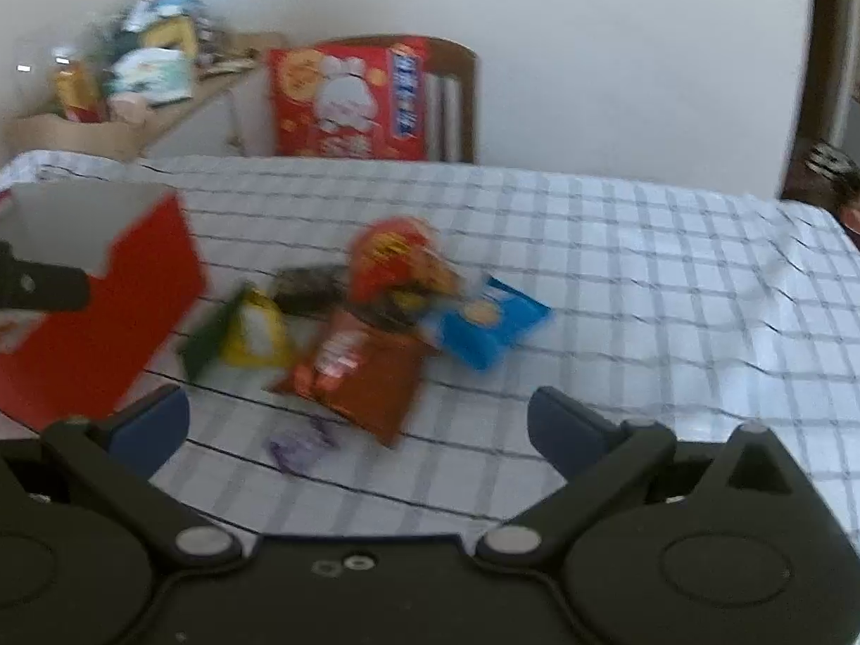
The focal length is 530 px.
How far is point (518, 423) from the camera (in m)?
0.320
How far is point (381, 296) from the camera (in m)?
0.397
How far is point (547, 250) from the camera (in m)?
0.465
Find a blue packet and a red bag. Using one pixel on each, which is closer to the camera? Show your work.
Blue packet: at (491, 321), depth ≈ 35.4 cm
Red bag: at (343, 101), depth ≈ 109.2 cm
Depths: 35.4 < 109.2
Closer to the camera: blue packet
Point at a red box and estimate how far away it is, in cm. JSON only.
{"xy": [41, 368], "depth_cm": 29.6}
